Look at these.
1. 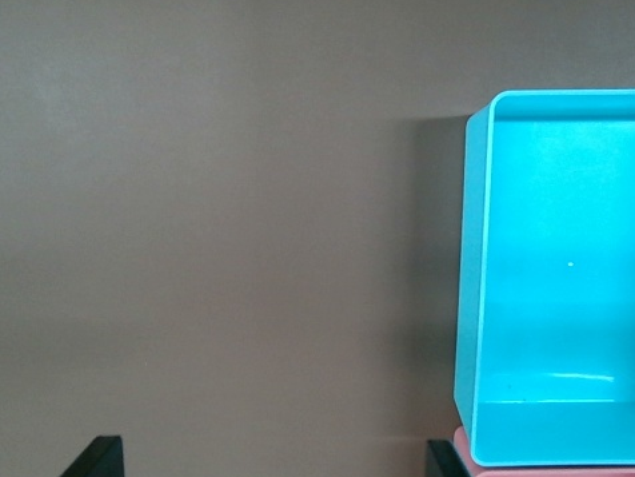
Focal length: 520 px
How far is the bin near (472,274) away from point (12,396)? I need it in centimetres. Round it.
They're about 50 centimetres apart.
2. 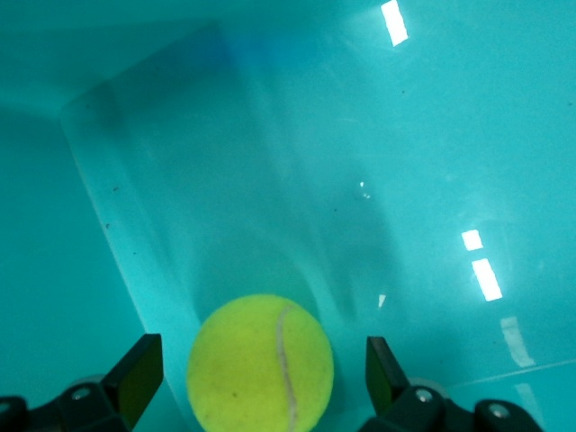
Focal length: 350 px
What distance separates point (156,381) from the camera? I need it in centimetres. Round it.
The depth is 14 centimetres.
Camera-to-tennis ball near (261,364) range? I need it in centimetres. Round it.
Its depth is about 14 centimetres.
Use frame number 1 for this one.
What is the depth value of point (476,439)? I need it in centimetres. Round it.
Point (476,439) sits about 48 centimetres away.
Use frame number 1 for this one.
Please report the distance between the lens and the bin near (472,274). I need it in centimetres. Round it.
The depth is 46 centimetres.
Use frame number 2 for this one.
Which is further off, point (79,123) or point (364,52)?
Point (79,123) is the more distant one.
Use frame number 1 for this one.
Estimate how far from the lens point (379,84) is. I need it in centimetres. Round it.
Depth: 49 centimetres.
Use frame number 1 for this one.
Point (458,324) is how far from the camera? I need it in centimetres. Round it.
Approximately 53 centimetres.
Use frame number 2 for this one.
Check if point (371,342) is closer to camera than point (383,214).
yep
